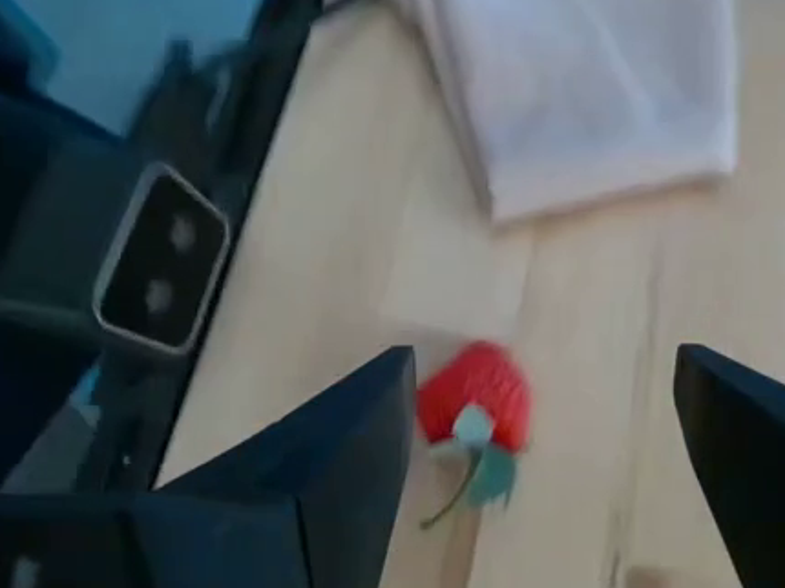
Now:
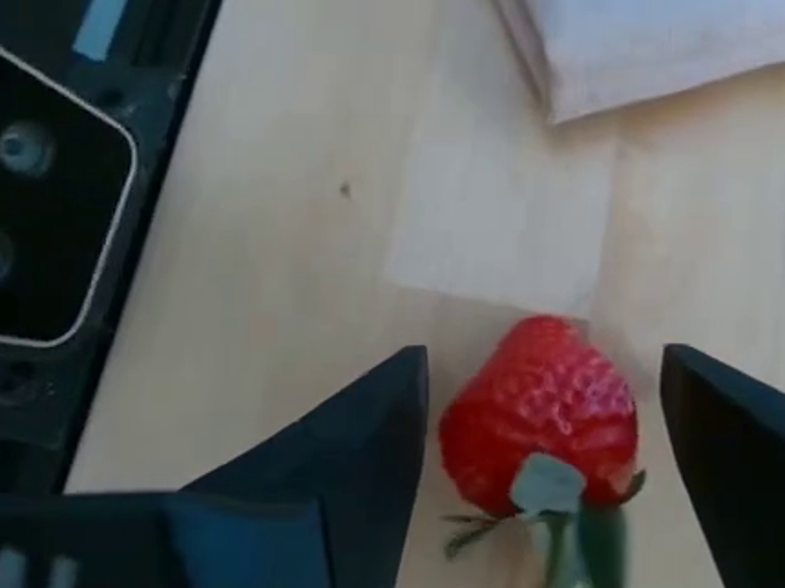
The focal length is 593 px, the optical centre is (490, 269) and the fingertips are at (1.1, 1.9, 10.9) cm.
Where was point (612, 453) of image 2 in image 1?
[511, 423]
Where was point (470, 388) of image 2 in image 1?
[432, 379]
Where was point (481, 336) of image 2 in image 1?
[440, 351]
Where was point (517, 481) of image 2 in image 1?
[456, 421]
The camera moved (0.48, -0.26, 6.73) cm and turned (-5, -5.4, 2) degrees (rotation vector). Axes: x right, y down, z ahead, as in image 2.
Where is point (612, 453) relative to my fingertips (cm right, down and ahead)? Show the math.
Match in image 1: (511, 423)
Lens distortion: small
Without the rotation = (511, 423) rotated by (5, 5.4, -2) degrees = (571, 368)
Shift in y = 368 − 453 = -85 px
Pixels from centre = 368 − 269 = 99 px
Depth = (focal length × move down − pixels from centre × move ahead) ÷ shift = (593 × (-0.26) − 99 × 6.73) ÷ (-85) = (-154.18 − 666.27) ÷ (-85) = -820.45 ÷ (-85) = 9.7 cm
Right of the camera = (x − centre x) × depth ÷ focal length = (612 − 490) × 9.7 ÷ 593 = 2.0 cm
Down from the camera = (y − centre y) × depth ÷ focal length = (453 − 269) × 9.7 ÷ 593 = 3.0 cm
From the fingertips = (right, down, depth) − fingertips = (2.0, 3.0, 9.7) − (1.1, 1.9, 10.9) = (0.9, 1.1, -1.2) cm
If I closed now, would that point be between the fingertips? yes
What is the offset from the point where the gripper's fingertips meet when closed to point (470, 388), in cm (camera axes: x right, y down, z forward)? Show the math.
Match in image 1: (432, 379)
Lens distortion: small
Without the rotation = (432, 379) rotated by (5, 5.4, -2) degrees = (491, 327)
Shift in y = 327 − 388 = -61 px
Pixels from centre = 327 − 269 = 58 px
Depth = (focal length × move down − pixels from centre × move ahead) ÷ shift = (593 × (-0.26) − 58 × 6.73) ÷ (-61) = (-154.18 − 390.34) ÷ (-61) = -544.52 ÷ (-61) = 8.9 cm
Right of the camera = (x − centre x) × depth ÷ focal length = (470 − 490) × 8.9 ÷ 593 = -0.3 cm
Down from the camera = (y − centre y) × depth ÷ focal length = (388 − 269) × 8.9 ÷ 593 = 1.8 cm
From the fingertips = (right, down, depth) − fingertips = (-0.3, 1.8, 8.9) − (1.1, 1.9, 10.9) = (-1.4, -0.1, -2.0) cm
If I closed now, would that point be between the fingertips? yes
